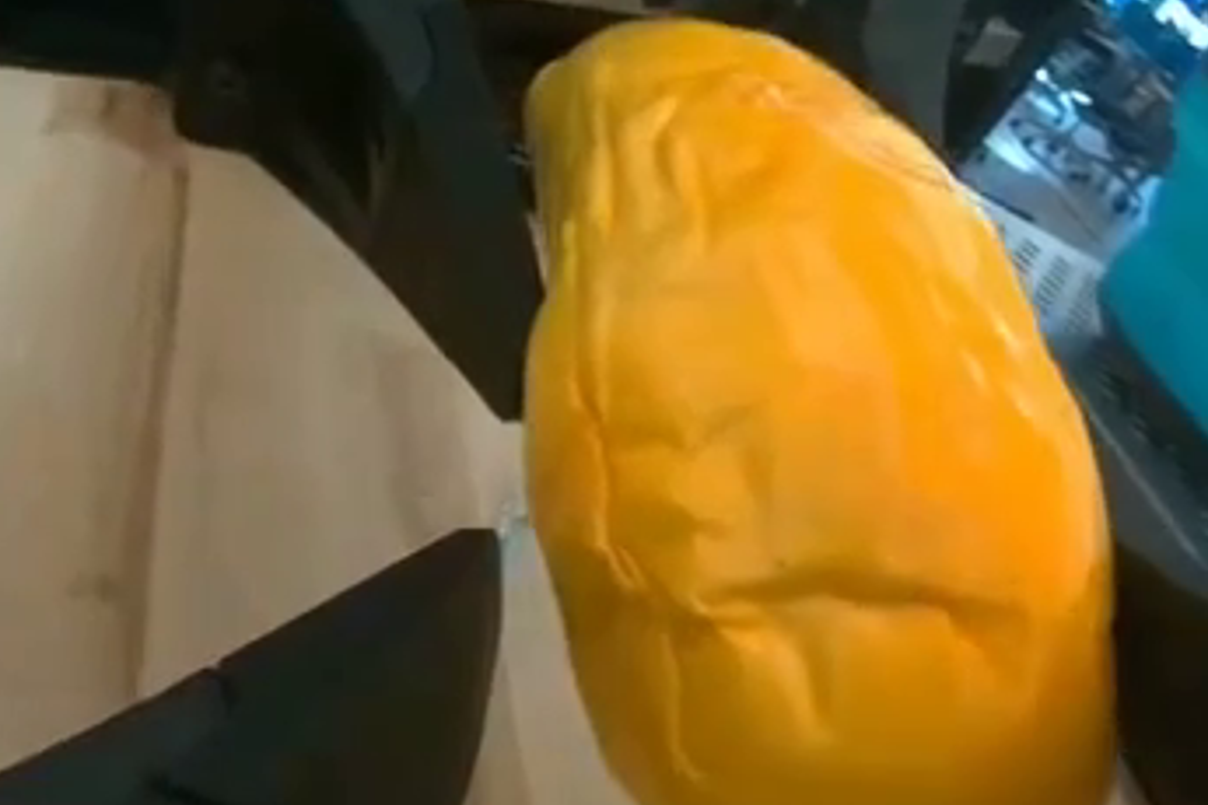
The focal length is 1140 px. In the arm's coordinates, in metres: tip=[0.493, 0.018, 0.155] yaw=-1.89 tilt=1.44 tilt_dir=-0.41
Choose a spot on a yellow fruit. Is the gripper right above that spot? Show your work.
Yellow fruit: pixel (821, 509)
Where the gripper would land: (827, 574)
Error right in the picture ≈ -0.015 m
Error up in the picture ≈ -0.019 m (measured parallel to the ground, though from here the point appears above the landing spot)
Picture right, in the arm's axes = (cos(yaw), sin(yaw)) = (cos(-1.89), sin(-1.89)) = (-0.314, -0.949)
Picture up, in the arm's axes = (-sin(yaw), cos(yaw)) = (0.949, -0.314)
Move = error right × picture right + error up × picture up = -0.015 × (-0.314, -0.949) + (-0.019) × (0.949, -0.314) = (-0.013, 0.020) m
New position = tip + move = (0.493, 0.018) + (-0.013, 0.020) = (0.480, 0.038) m
Length of the move = √((-0.013)² + 0.020²) = 0.024 m
Lined up (within 0.02 m)? 0.024 ≥ 0.02, so no
